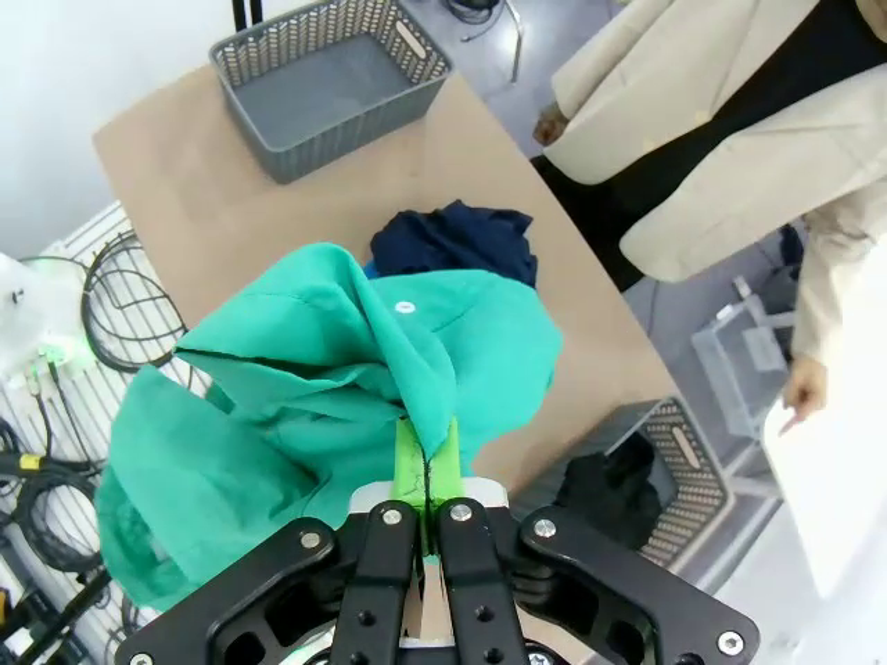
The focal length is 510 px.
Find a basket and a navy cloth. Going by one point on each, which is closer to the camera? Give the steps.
Basket: pixel (330, 75), depth ≈ 74.0 cm
Navy cloth: pixel (458, 236), depth ≈ 64.6 cm
Comparison: 64.6 < 74.0
Answer: navy cloth
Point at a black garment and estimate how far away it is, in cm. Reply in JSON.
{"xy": [821, 54], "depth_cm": 43.9}
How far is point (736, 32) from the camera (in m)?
0.523
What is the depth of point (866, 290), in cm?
106.3
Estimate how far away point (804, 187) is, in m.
0.584
